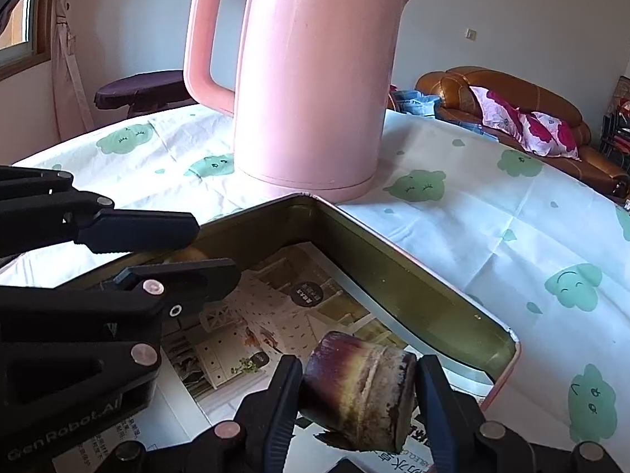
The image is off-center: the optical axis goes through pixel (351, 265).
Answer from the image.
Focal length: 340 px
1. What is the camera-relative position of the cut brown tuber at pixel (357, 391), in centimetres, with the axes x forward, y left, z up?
(10.0, 0.0, -3.5)
